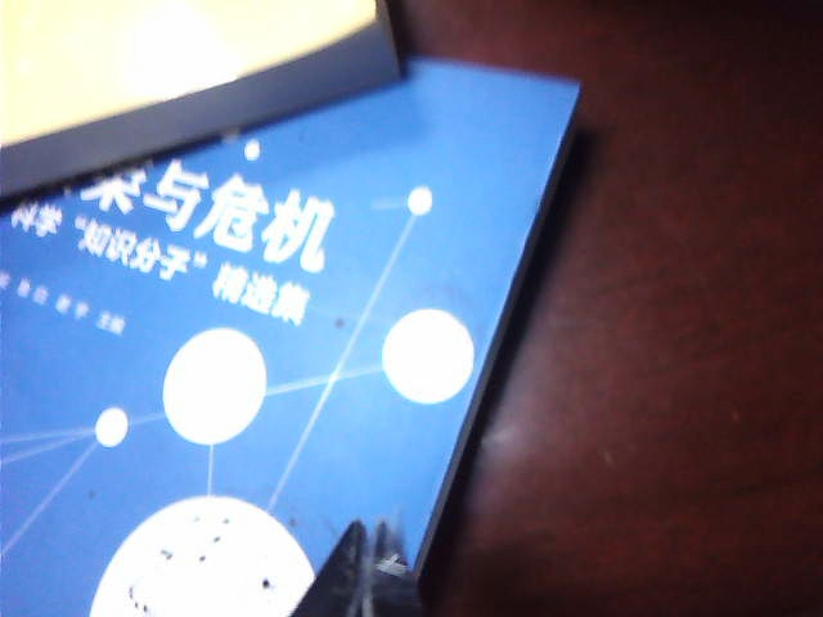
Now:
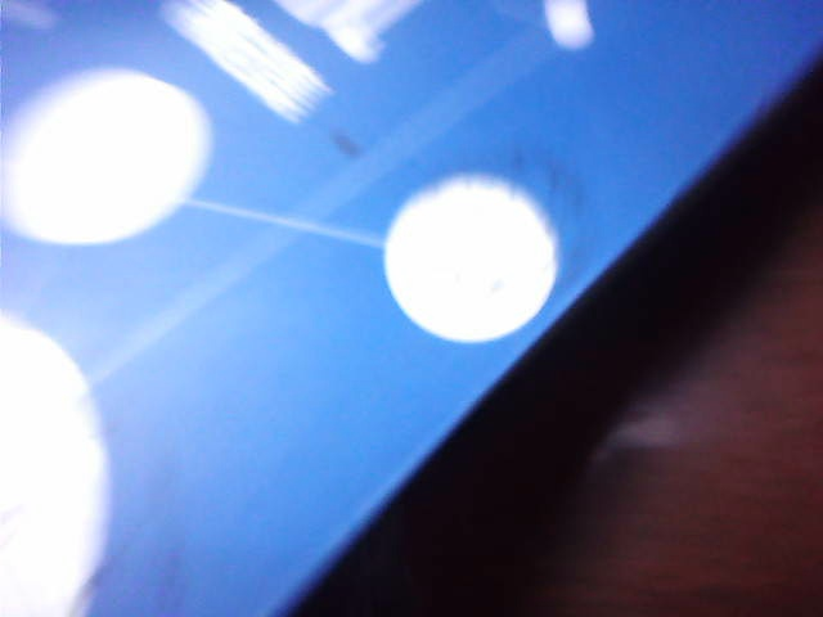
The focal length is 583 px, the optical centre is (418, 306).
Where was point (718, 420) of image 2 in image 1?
[529, 419]
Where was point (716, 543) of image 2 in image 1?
[532, 501]
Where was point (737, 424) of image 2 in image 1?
[540, 420]
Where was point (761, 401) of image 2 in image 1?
[554, 404]
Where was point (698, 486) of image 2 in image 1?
[519, 464]
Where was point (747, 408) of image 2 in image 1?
[546, 409]
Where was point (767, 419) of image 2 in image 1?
[558, 416]
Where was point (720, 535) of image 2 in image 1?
[534, 495]
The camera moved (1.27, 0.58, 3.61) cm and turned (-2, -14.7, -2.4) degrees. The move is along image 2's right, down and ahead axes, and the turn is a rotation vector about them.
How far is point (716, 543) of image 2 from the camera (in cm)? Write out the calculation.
In image 1: (532, 501)
Lens distortion: small
With the camera's turn undone = (532, 501) rotated by (2, 14.7, 2.4) degrees = (688, 503)
Disparity in y = 503 - 543 = -40 px
Pixels from centre = 503 - 306 = 197 px
Depth = (focal length * move down - pixels from centre * move ahead) / disparity = (583 * 0.58 - 197 * 3.61) / (-40) = (338.14 - 711.17) / (-40) = -373.03 / (-40) = 9.3 cm
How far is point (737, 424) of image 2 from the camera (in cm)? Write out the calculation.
In image 1: (540, 420)
Lens distortion: small
With the camera's turn undone = (540, 420) rotated by (2, 14.7, 2.4) degrees = (702, 417)
Disparity in x = 702 - 737 = -35 px
Pixels from centre = 702 - 418 = 284 px
Depth = (focal length * move right - pixels from centre * move ahead) / disparity = (583 * 1.27 - 284 * 3.61) / (-35) = (740.41 - 1025.24) / (-35) = -284.83 / (-35) = 8.1 cm
